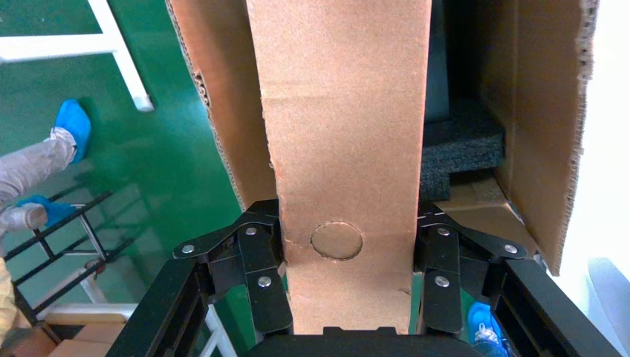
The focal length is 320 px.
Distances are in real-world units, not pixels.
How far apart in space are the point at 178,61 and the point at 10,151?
110.3 cm

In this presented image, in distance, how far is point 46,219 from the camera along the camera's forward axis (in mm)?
1450

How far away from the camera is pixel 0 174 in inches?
41.43

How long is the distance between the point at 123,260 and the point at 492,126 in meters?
1.963

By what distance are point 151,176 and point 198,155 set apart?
286 mm

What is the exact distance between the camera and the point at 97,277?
1919mm

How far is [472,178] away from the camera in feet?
1.545

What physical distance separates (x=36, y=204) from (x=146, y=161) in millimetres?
568

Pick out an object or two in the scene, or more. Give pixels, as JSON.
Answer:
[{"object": "broad faces", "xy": [345, 133]}]

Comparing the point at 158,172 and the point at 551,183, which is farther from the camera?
the point at 158,172

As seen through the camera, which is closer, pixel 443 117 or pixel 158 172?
pixel 443 117

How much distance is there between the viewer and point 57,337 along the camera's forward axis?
138.9cm

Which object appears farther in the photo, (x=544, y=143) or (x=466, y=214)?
(x=466, y=214)

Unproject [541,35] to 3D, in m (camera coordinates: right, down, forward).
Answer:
(0.195, -0.127, 0.276)

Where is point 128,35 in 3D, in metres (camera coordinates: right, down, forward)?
(-0.671, -0.526, 1.145)

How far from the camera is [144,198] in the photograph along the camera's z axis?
1.515 m

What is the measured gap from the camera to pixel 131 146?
54.37 inches

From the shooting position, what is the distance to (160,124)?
1.296 metres
